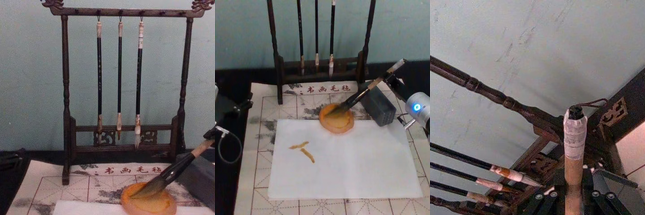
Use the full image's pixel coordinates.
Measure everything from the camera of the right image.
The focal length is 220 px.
Seen from the camera, the brush handle at (573, 166) lies at a depth of 14.6 cm.
Seen from the camera, the spot at (578, 31) lies at a depth of 29.1 cm.
Seen from the camera, the spot at (551, 117) lies at a depth of 25.1 cm.
Seen from the camera, the spot at (474, 10) lies at a depth of 28.5 cm.
Seen from the camera, the spot at (594, 173) lies at a depth of 21.1 cm.
Seen from the camera, the spot at (499, 77) lies at a depth of 35.3 cm.
The direct distance between the spot at (499, 77) and the brush handle at (573, 166) works out to 24.0 cm.
